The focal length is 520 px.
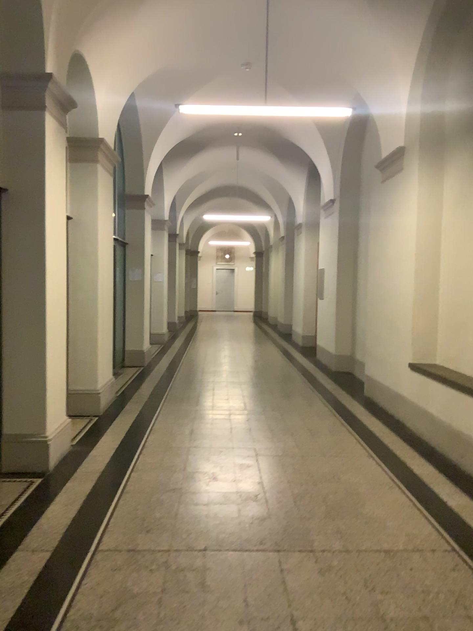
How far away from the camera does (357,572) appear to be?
270 cm

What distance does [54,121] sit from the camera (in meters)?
4.12

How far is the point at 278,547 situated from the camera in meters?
2.93

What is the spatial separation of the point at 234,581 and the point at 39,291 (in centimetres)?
261

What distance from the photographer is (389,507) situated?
3467 millimetres

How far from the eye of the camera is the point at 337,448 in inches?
182

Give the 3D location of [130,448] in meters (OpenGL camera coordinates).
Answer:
(-0.91, -1.21, -4.53)

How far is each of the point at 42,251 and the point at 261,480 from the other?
2.43 meters

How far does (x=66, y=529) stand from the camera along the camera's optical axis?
3072 millimetres

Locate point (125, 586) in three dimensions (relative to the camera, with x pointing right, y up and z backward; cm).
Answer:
(-53, -134, -253)

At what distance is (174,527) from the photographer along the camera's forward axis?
3131 millimetres

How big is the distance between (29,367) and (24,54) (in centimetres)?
239

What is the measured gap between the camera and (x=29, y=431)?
4.15m

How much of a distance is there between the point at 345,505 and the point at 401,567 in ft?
2.47

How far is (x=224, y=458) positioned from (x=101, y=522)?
1.36 metres

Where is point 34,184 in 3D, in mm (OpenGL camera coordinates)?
(-1556, 957, -4051)

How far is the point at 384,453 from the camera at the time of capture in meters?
4.50
